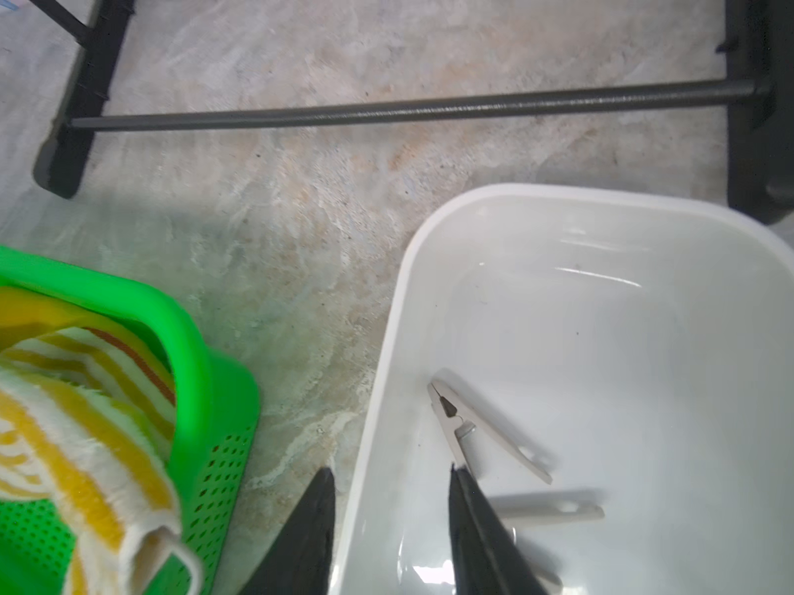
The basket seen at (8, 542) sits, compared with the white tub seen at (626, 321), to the left in the photo.
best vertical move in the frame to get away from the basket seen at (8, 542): up
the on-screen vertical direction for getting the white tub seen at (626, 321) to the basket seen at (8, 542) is down
